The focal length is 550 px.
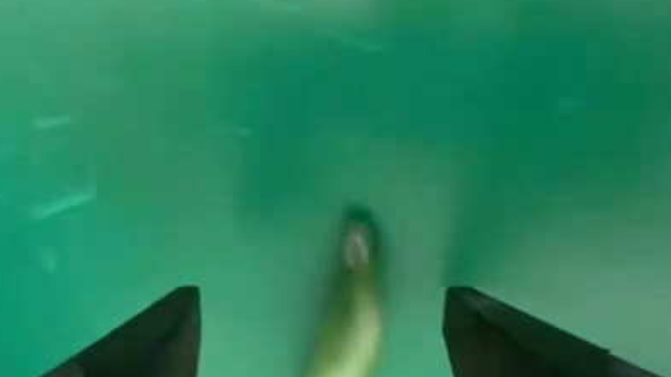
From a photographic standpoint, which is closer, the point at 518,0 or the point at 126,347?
the point at 126,347

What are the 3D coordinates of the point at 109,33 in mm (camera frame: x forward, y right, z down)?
(110, -46, -31)

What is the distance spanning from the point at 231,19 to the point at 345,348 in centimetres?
6.9

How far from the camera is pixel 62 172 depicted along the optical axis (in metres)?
0.127

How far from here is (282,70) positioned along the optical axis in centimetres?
10.7

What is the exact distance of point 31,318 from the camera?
0.152 m

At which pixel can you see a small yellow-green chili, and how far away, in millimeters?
[337, 365], 116 millimeters

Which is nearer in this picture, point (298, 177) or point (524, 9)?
point (524, 9)

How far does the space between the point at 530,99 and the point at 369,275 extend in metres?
0.045

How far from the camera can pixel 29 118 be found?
0.400 feet

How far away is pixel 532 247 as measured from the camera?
11.6 centimetres

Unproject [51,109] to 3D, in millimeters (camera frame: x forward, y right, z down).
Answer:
(120, -63, -18)

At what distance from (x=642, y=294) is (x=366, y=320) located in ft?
0.184

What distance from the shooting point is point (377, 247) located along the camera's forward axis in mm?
120

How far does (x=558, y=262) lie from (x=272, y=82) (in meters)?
0.068

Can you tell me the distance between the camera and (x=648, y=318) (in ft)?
0.389

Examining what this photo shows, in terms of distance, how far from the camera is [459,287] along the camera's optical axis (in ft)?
0.360

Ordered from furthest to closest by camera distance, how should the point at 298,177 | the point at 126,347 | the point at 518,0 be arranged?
the point at 298,177 → the point at 518,0 → the point at 126,347
